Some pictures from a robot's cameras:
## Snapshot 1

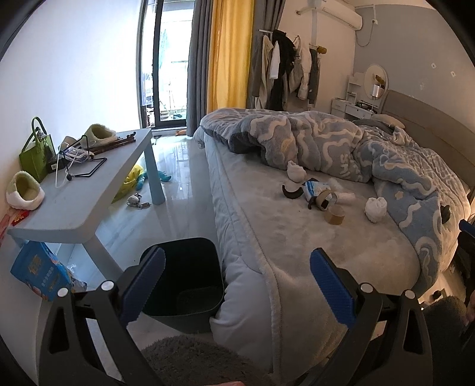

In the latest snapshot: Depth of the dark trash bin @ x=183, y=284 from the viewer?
24.1 inches
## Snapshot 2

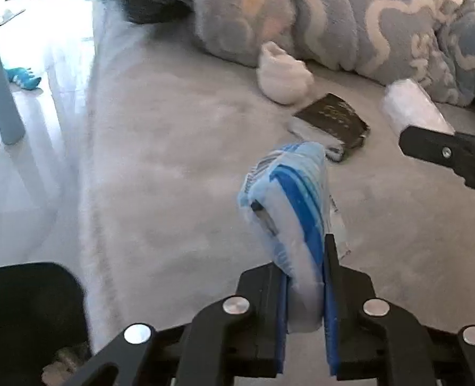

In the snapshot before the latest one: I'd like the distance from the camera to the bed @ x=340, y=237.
12.1 inches
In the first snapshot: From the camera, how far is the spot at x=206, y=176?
53.2 inches
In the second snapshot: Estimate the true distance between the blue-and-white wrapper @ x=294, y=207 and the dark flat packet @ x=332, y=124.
7.7 inches
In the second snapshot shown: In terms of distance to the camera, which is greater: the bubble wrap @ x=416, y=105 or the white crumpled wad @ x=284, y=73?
the white crumpled wad
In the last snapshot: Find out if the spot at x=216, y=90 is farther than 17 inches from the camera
no
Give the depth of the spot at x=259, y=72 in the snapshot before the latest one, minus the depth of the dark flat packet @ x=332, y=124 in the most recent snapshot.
51.0 inches
